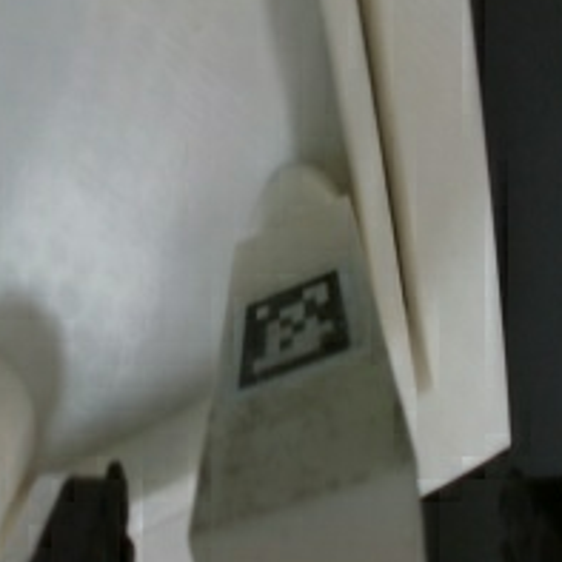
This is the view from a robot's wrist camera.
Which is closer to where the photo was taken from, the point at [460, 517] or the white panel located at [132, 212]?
white panel located at [132, 212]

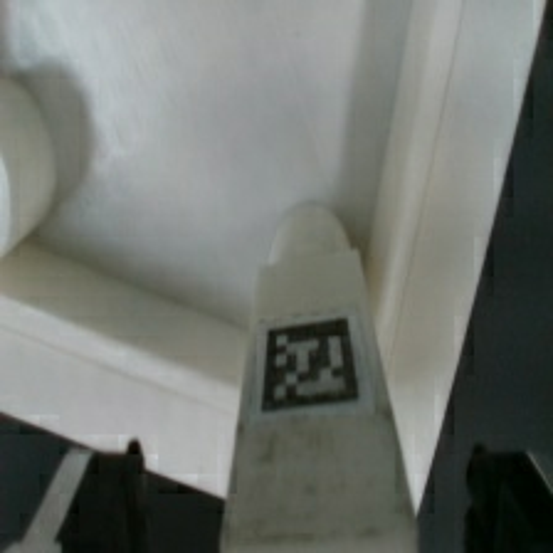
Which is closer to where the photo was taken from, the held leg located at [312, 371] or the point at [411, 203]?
held leg located at [312, 371]

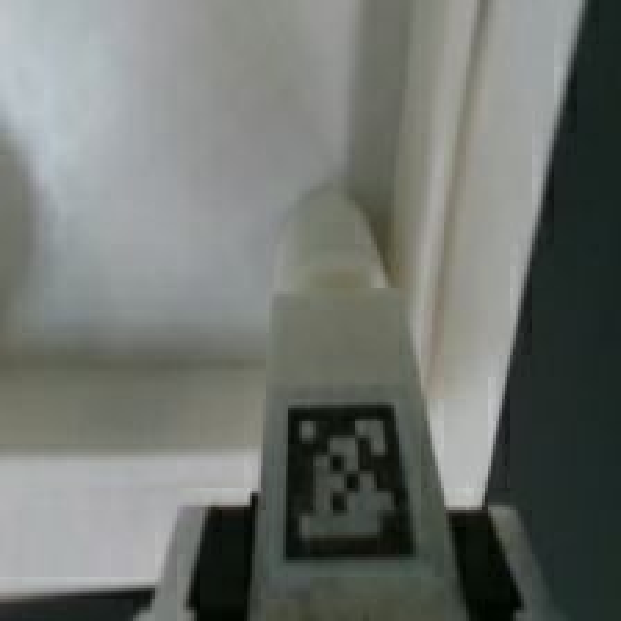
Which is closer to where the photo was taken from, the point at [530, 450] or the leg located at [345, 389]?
leg located at [345, 389]

